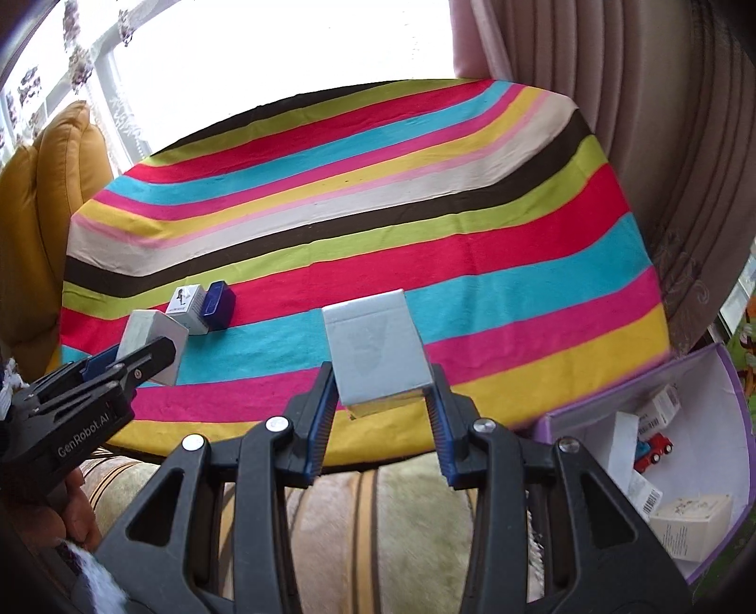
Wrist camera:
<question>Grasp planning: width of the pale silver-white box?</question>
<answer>About 0.031 meters</answer>
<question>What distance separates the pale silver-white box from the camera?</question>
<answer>About 0.096 meters</answer>
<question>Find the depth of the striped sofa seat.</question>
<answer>About 0.120 meters</answer>
